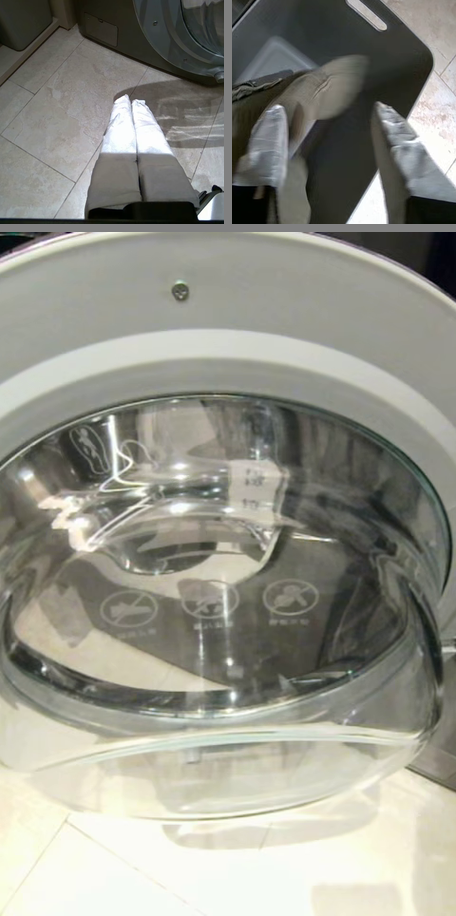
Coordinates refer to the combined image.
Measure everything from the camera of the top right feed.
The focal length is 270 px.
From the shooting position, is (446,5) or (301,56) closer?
(301,56)

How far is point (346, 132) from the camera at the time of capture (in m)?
0.527

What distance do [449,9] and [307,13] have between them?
556 mm

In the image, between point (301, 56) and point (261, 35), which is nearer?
point (261, 35)

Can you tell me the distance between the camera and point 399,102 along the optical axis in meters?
0.435

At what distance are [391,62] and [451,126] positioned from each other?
421 mm

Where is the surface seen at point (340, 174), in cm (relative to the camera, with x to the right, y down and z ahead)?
(-0.6, 10.3, 44.3)

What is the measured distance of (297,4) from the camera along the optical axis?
19.11 inches

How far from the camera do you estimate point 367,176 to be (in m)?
0.374

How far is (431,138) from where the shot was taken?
0.798 meters

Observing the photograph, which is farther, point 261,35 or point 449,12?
point 449,12

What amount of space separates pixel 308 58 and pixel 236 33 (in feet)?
1.011

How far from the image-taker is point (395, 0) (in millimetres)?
801

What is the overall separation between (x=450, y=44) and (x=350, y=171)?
0.608 meters

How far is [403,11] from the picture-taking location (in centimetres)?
80.9

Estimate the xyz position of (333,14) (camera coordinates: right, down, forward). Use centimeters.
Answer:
(-1.9, -16.6, 47.5)

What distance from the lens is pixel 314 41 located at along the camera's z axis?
0.568 m
